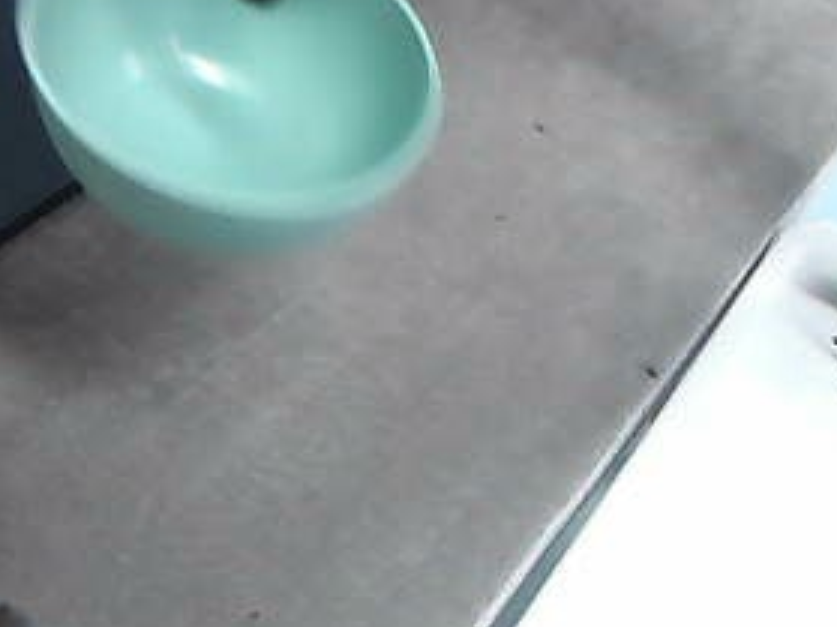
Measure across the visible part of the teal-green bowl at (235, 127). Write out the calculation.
Physical size ≈ 14.0 cm
Edge pixels: (19, 19), (428, 148)
Size in the image = √((428 - 19)² + (148 - 19)²) = 429 px
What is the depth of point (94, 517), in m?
0.487
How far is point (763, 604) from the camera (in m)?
0.530
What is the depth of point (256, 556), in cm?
49.2
